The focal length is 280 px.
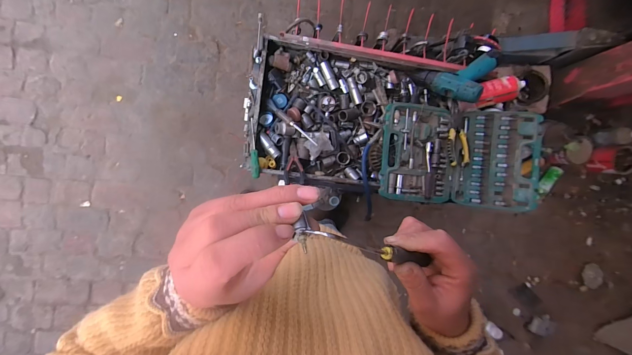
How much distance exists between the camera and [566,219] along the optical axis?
5.116 ft

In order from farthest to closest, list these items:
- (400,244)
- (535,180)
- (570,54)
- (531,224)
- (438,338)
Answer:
(531,224) > (570,54) > (535,180) > (438,338) > (400,244)

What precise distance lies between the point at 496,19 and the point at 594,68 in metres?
0.47

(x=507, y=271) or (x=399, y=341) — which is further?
(x=507, y=271)

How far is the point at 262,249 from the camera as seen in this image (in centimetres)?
15.1

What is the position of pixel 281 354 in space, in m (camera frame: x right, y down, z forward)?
(-0.027, 0.138, 0.219)

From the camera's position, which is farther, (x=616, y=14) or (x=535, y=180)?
(x=616, y=14)

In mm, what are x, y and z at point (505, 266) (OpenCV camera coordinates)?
(1107, 521, 1643)

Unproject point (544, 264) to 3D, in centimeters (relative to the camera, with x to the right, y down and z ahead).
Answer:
(130.8, 49.7, 161.1)

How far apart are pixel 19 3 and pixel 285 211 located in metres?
1.86

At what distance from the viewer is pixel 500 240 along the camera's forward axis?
1555 mm

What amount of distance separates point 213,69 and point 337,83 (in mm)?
857

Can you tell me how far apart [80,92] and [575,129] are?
2.36 metres

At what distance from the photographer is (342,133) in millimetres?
756

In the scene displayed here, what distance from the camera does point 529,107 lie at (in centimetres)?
128.9

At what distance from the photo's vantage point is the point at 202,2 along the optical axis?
4.395 feet

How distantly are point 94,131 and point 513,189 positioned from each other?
65.91 inches

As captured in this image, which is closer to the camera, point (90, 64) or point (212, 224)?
point (212, 224)

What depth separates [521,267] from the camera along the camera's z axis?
1.63m

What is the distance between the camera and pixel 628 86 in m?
1.07

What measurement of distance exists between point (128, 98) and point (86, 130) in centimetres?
24.0

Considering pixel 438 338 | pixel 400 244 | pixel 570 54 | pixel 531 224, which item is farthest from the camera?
pixel 531 224

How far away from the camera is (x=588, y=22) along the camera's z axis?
133.9 centimetres
